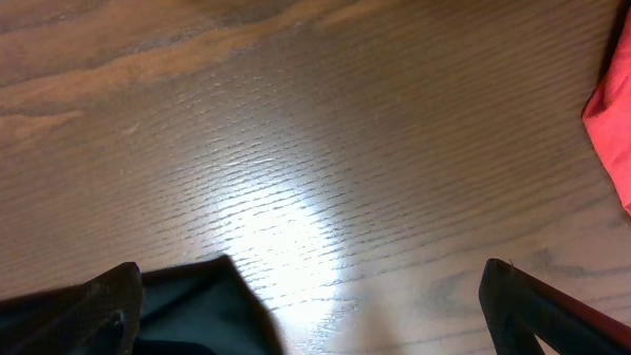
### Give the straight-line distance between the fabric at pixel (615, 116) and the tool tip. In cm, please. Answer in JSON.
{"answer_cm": 21.2}

